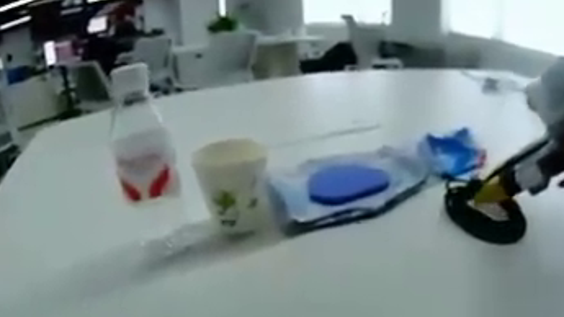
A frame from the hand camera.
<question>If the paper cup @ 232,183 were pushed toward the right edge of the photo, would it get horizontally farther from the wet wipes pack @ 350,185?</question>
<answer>no</answer>
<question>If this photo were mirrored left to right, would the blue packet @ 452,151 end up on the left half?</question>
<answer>yes</answer>
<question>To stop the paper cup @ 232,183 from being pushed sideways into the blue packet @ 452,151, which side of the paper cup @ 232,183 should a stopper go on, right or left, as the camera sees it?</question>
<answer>right</answer>
